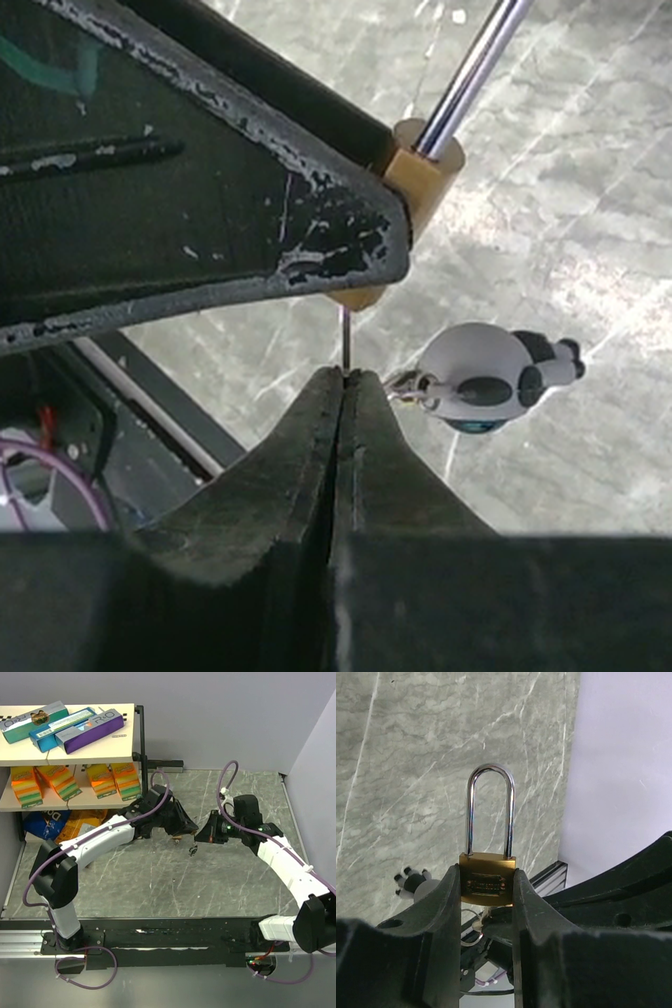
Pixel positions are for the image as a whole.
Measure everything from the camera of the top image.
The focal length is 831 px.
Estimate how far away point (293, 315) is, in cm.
42.8
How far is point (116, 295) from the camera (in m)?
0.118
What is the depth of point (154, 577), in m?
0.039
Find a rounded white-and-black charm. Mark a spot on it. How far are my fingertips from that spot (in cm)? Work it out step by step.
Where the fingertips would meet: pixel (346, 387), depth ≈ 14.9 cm
Rounded white-and-black charm: pixel (485, 376), depth ≈ 18.5 cm
Ahead = object depth − fingertip depth = 18.5 − 14.9 = 3.6 cm
Right of the fingertips ≈ 3.0 cm
Down from the fingertips ≈ 0.2 cm
Total distance = √(ahead² + right² + down²) = √(3.6² + 3.0² + 0.2²) = 4.7 cm
